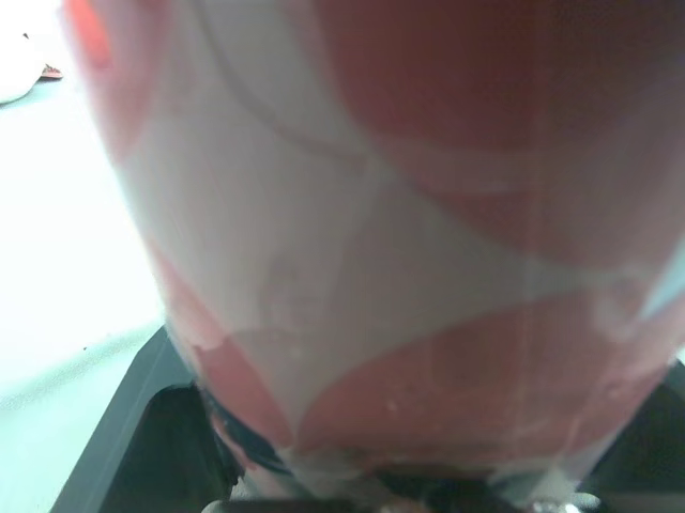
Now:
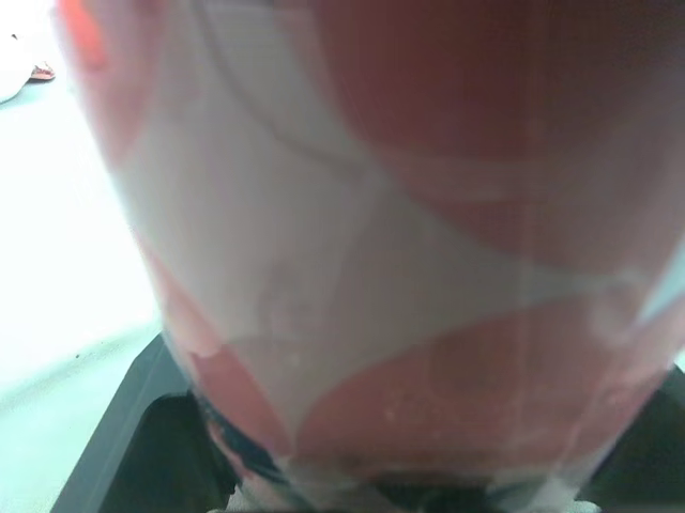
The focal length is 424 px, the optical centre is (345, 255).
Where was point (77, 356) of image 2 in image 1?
[85, 349]
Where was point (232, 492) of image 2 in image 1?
[235, 482]
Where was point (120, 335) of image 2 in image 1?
[126, 329]
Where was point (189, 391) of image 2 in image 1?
[193, 383]
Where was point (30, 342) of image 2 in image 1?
[38, 335]
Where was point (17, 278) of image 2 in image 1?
[26, 272]
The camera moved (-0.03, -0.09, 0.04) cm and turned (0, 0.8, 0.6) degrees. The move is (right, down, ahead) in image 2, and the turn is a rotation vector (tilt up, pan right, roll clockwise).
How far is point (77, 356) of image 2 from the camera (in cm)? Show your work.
Same point in image 1: (85, 349)
Lens distortion: small
With the camera's turn undone = (85, 349) rotated by (0, -0.8, -0.6) degrees = (78, 353)
Parallax in y = 353 − 356 = -3 px, too small to triangulate
Depth ≈ 10.7 cm
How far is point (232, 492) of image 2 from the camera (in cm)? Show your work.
Same point in image 1: (235, 482)
Lens distortion: small
With the camera's turn undone = (235, 482) rotated by (0, -0.8, -0.6) degrees = (231, 484)
Parallax in y = 484 − 492 = -8 px, too small to triangulate
Depth ≈ 7.2 cm
